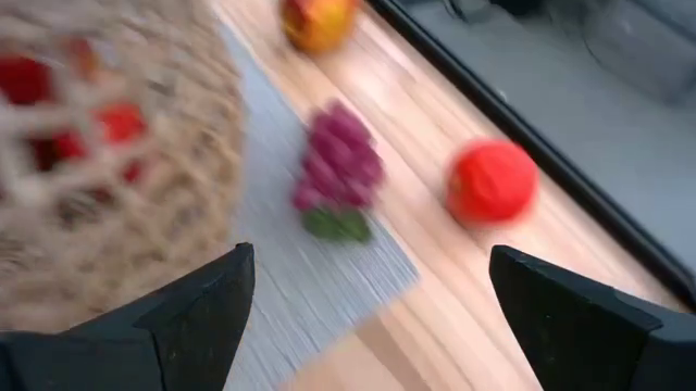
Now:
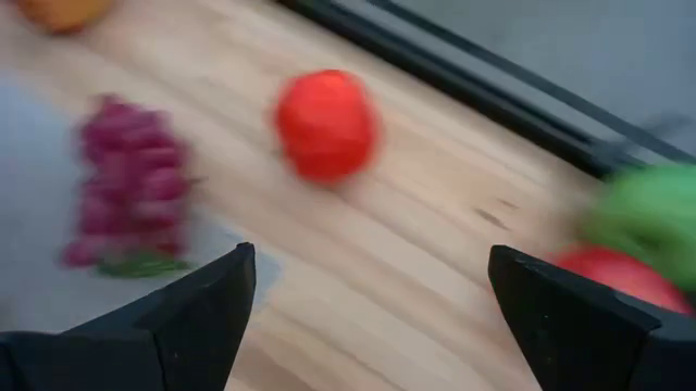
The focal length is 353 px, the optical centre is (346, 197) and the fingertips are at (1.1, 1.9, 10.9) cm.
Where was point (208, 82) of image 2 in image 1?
[394, 122]
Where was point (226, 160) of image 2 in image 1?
[403, 189]
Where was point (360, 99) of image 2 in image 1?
[530, 173]
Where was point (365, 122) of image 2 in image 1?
[530, 190]
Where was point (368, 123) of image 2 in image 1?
[531, 191]
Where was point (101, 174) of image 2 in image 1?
[328, 151]
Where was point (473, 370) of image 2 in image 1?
out of view
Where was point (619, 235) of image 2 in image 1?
out of view
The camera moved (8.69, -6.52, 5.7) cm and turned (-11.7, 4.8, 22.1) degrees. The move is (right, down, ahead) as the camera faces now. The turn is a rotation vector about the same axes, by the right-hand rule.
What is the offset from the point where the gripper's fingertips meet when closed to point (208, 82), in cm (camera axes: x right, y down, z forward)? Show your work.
In image 1: (394, 122)
Lens distortion: small
Corrected for the turn = (394, 122) rotated by (11.7, -4.8, -22.1) degrees = (319, 36)
Parallax in x = 319 − 208 = 111 px
Pixels from centre = 319 − 346 = -27 px
Depth = (focal length × move right − pixels from centre × move ahead) ÷ parallax = (353 × 8.69 − (-27) × 5.7) ÷ 111 = (3067.57 − (-153.9)) ÷ 111 = 3221.47 ÷ 111 = 29.0 cm
Right of the camera ≈ -11.4 cm
Down from the camera ≈ -9.6 cm
From the fingertips = (right, down, depth) − fingertips = (-11.4, -9.6, 29.0) − (1.1, 1.9, 10.9) = (-12.5, -11.5, 18.1) cm
If I closed now, would that point be between the fingertips? no
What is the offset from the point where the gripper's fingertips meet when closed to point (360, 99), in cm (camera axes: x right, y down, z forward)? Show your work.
In image 1: (530, 173)
Lens distortion: small
Corrected for the turn = (530, 173) rotated by (11.7, -4.8, -22.1) degrees = (467, 38)
Parallax in x = 467 − 360 = 107 px
Pixels from centre = 467 − 346 = 121 px
Depth = (focal length × move right − pixels from centre × move ahead) ÷ parallax = (353 × 8.69 − 121 × 5.7) ÷ 107 = (3067.57 − 689.7) ÷ 107 = 2377.87 ÷ 107 = 22.2 cm
Right of the camera = (x − centre x) × depth ÷ focal length = (360 − 346) × 22.2 ÷ 353 = 0.9 cm
Down from the camera = (y − centre y) × depth ÷ focal length = (99 − 197) × 22.2 ÷ 353 = -6.2 cm
From the fingertips = (right, down, depth) − fingertips = (0.9, -6.2, 22.2) − (1.1, 1.9, 10.9) = (-0.2, -8.1, 11.3) cm
If I closed now, would that point be between the fingertips? no
